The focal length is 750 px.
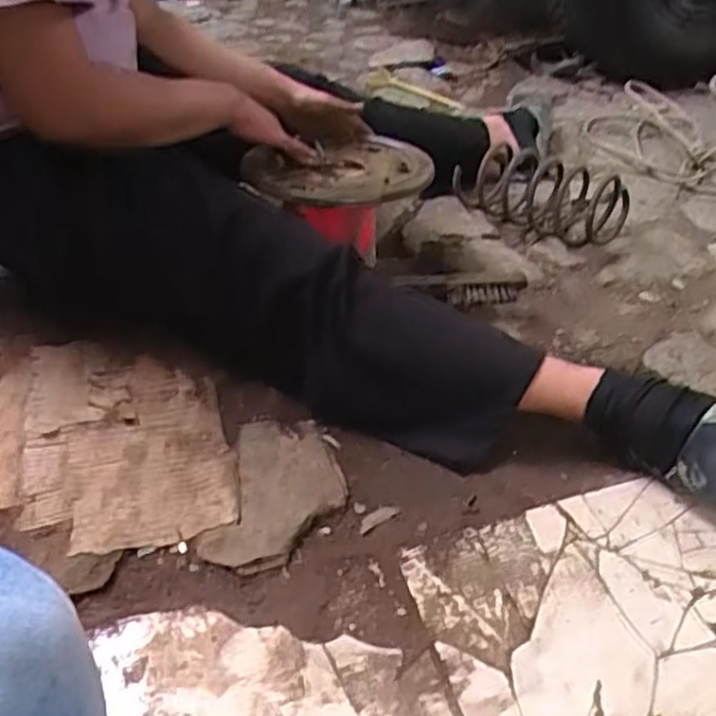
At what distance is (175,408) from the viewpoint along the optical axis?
0.979 m

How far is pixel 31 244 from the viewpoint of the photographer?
0.954 metres

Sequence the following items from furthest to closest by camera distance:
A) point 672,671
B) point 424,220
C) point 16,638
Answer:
point 424,220
point 672,671
point 16,638

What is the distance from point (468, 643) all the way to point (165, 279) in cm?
57.7

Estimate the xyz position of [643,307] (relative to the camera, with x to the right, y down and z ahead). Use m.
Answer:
(0.433, -0.077, 1.131)

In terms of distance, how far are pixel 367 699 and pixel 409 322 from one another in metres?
0.523

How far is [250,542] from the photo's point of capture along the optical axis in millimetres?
817

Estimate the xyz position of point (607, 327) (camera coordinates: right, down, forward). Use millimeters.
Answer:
(363, -45, 1084)

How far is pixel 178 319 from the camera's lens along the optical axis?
103.4 centimetres

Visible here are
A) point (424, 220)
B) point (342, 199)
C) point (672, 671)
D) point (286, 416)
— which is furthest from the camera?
point (424, 220)

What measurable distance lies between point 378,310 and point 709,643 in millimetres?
562

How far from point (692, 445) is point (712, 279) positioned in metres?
0.485

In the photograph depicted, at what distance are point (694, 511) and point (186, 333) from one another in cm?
68.8

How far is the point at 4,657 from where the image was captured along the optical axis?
8.39 inches

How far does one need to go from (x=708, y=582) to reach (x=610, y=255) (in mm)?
608

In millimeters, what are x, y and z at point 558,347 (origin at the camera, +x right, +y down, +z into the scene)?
(288, -16, 1073)

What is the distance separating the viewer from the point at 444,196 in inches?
53.98

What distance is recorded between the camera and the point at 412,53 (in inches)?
73.91

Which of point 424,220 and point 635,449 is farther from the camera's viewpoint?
point 424,220

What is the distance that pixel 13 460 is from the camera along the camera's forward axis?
0.916 m

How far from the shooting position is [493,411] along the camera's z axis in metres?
0.901

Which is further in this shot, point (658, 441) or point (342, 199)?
point (342, 199)
